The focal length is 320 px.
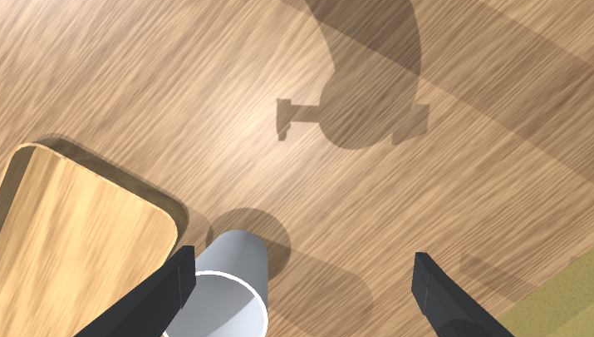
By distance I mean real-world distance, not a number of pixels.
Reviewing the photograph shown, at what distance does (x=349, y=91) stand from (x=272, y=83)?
74 mm

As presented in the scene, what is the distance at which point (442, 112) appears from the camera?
0.312 m

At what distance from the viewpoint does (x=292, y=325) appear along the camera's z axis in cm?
39.0

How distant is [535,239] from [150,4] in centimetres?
45.7

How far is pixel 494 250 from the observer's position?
0.350 m

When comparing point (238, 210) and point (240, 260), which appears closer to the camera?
point (240, 260)

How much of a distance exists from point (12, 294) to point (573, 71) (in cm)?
64.1

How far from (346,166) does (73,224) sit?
299mm

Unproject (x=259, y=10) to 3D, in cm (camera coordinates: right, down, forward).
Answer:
(-3.4, -14.4, 29.5)

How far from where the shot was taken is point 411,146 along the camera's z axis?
32.3 centimetres

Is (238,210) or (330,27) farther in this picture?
(238,210)

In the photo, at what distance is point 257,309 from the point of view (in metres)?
0.316

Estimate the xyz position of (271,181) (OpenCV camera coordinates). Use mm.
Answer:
(-26, 14, 341)

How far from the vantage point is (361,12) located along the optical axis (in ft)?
0.954

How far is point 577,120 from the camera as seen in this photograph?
30.7 centimetres

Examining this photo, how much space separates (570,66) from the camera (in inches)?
11.55
